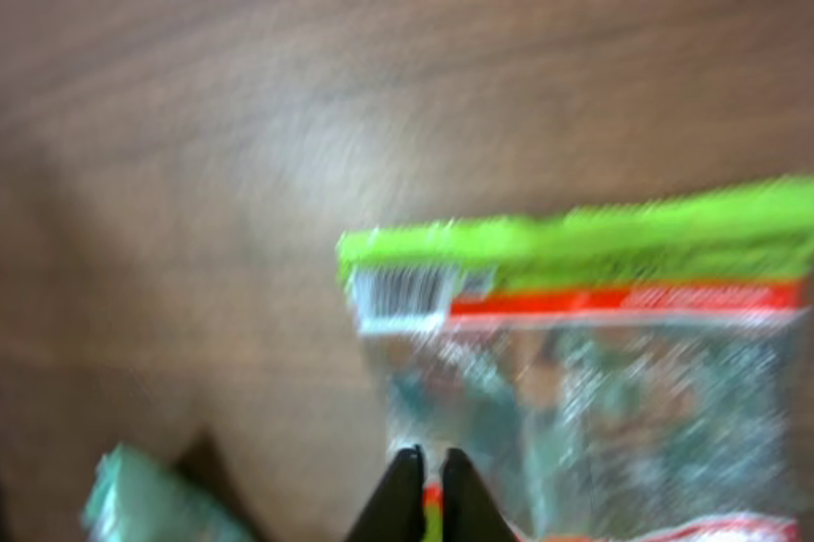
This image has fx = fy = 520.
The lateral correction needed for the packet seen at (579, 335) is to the right.
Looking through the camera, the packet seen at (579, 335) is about 16.5 centimetres away.
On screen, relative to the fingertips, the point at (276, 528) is lower.
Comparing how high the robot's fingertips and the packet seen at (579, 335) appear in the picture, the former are lower.
